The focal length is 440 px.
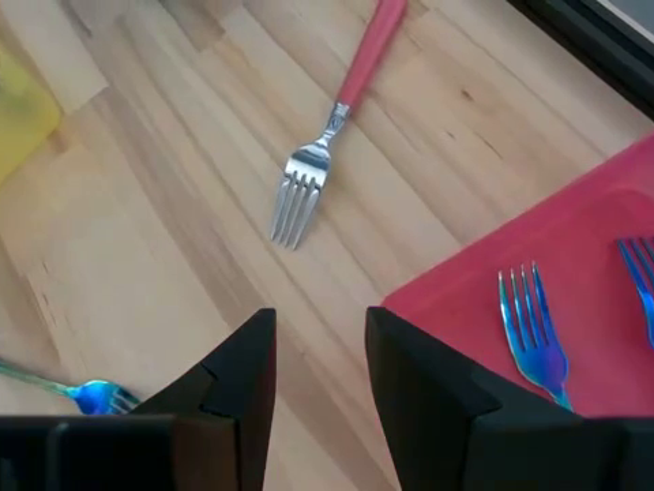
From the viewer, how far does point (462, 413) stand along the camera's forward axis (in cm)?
6.2

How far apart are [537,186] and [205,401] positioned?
10.29 inches

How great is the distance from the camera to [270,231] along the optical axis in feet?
0.939

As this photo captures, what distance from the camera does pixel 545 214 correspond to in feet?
0.858

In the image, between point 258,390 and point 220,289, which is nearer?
point 258,390

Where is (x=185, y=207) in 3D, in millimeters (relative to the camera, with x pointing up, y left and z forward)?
(26, 98, 298)

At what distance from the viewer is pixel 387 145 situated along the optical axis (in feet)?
0.954

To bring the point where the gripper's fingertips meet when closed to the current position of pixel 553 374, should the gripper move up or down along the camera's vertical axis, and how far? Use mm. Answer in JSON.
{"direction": "down", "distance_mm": 49}

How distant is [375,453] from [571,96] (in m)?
0.243

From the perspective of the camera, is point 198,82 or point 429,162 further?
point 198,82

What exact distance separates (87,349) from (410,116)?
0.868 feet

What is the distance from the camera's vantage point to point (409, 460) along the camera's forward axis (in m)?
0.081

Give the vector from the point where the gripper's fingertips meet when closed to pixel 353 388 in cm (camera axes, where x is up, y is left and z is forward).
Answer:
(-6.3, -1.5, 14.8)

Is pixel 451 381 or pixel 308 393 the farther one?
pixel 308 393

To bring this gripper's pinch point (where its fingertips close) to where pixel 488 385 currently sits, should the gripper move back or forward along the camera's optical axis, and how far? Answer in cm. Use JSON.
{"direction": "back", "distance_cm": 4.0}

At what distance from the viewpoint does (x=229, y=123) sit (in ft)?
1.015

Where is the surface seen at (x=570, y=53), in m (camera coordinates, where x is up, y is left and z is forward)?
(0.120, -0.151, 0.290)

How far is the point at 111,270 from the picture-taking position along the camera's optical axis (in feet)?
0.964

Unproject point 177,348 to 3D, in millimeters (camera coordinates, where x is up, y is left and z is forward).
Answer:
(-66, 96, 275)

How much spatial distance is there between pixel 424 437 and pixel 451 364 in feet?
0.041

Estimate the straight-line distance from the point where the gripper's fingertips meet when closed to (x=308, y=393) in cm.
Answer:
16.5

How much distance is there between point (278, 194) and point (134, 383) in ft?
0.503

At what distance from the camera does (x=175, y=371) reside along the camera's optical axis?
0.272m

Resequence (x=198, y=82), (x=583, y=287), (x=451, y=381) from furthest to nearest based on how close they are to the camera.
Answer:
(x=198, y=82) → (x=583, y=287) → (x=451, y=381)

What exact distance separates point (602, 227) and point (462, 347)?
104 mm

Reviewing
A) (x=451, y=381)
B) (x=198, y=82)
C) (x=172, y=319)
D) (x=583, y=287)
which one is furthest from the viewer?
(x=198, y=82)

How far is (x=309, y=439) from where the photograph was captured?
253 millimetres
